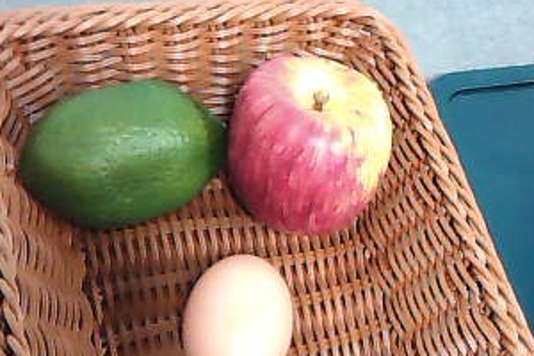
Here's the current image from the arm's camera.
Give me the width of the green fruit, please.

5.6 centimetres

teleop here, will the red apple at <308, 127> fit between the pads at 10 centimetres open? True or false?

true

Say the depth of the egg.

31.8 centimetres

